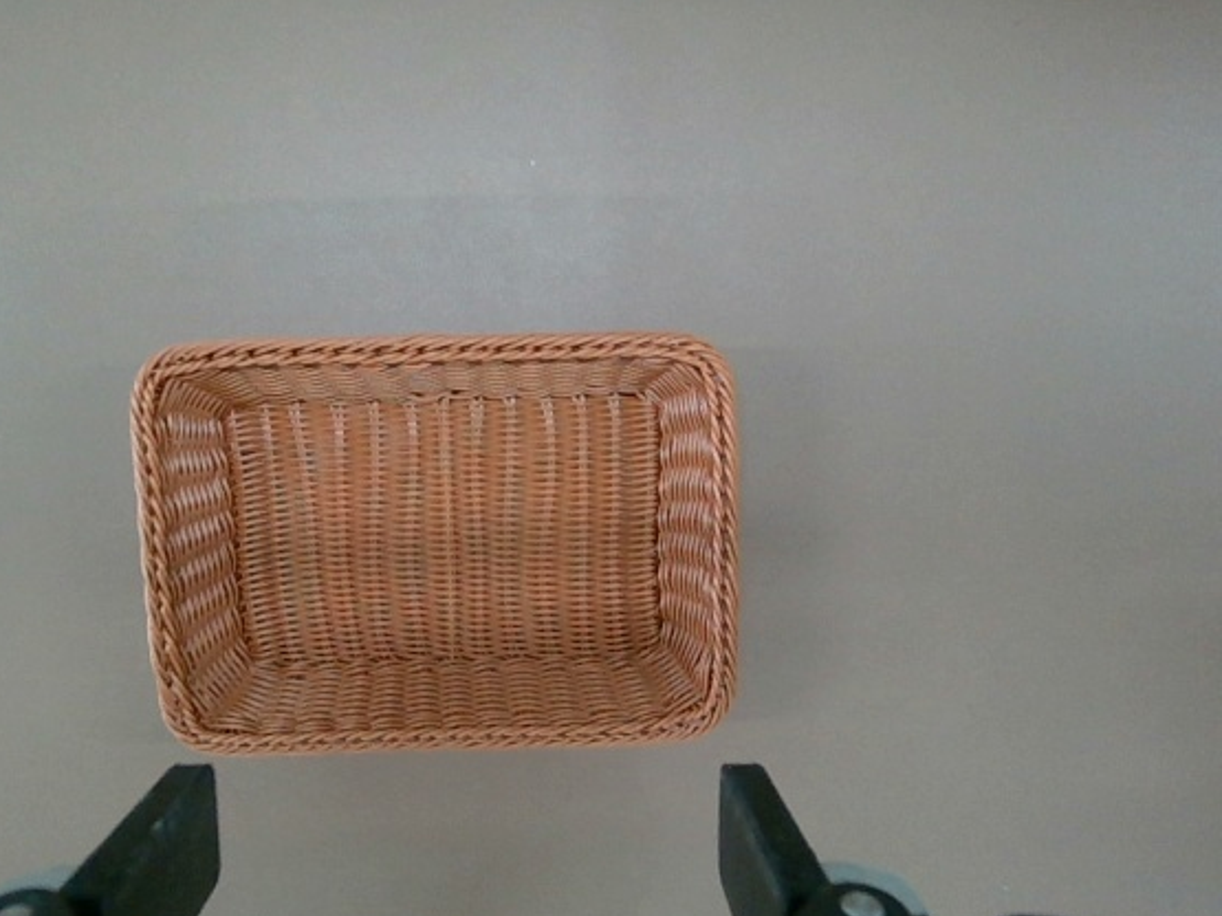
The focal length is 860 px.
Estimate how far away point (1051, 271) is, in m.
0.544
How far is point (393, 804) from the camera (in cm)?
57.3
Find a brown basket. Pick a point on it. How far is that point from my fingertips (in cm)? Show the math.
Where the fingertips would meet: pixel (470, 783), depth ≈ 16.4 cm
Brown basket: pixel (417, 540), depth ≈ 54.9 cm
Ahead = object depth - fingertip depth = 54.9 - 16.4 = 38.5 cm
Right of the fingertips ≈ -5.8 cm
Down from the fingertips ≈ -1.1 cm
Distance = sqrt(ahead^2 + right^2 + down^2) = sqrt(38.5^2 + (-5.8)^2 + (-1.1)^2) = 38.9 cm
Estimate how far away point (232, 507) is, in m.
0.541
